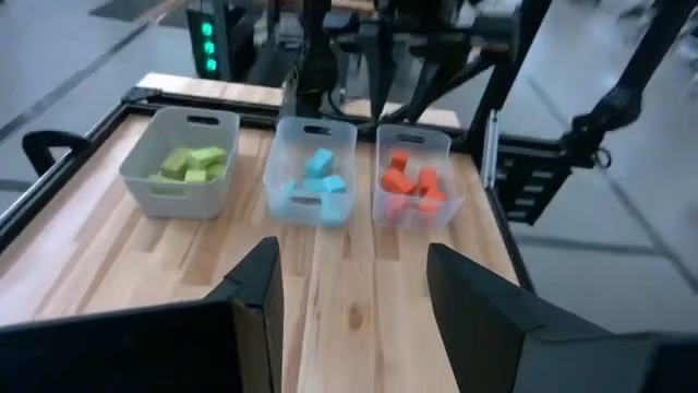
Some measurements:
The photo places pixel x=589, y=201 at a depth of 80.9 inches.
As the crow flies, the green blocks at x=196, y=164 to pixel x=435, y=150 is 17.1 inches.
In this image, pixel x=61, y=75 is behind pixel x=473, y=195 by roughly 67.0 inches.
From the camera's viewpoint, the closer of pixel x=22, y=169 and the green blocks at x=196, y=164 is the green blocks at x=196, y=164.
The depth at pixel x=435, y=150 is 27.2 inches.
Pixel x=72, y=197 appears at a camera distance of 21.3 inches.
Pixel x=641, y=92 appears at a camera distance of 26.6 inches.
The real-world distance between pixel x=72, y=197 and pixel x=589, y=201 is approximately 93.5 inches.
